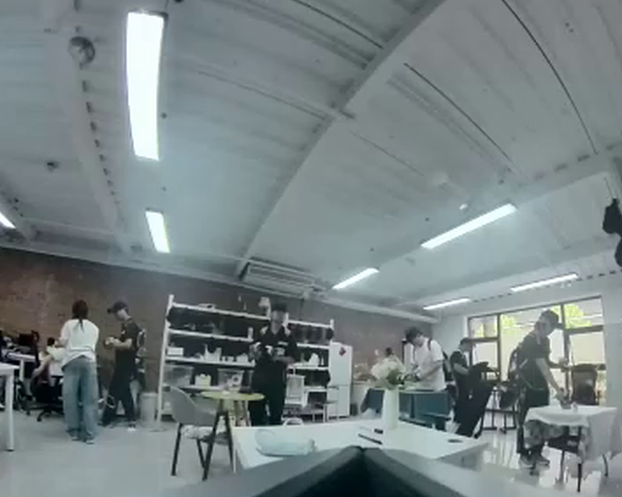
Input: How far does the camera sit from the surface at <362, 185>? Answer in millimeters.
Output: 2857
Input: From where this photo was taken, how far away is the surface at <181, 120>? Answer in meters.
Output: 2.247
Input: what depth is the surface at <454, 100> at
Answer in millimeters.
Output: 1782
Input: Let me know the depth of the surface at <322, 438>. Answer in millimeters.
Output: 803
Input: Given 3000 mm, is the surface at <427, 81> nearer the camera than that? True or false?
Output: True
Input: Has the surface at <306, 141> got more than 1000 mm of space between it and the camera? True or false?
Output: True
